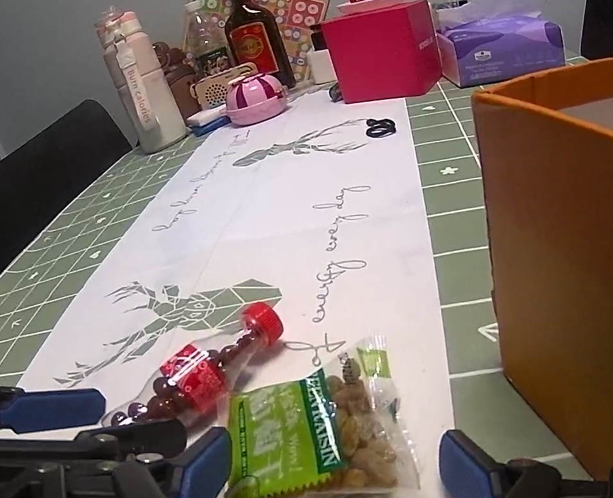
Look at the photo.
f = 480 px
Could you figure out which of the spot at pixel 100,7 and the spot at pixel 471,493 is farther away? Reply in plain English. It's the spot at pixel 100,7.
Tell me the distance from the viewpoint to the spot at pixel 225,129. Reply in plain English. Approximately 719 millimeters.
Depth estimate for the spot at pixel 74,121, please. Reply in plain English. I'd say 804 millimeters.
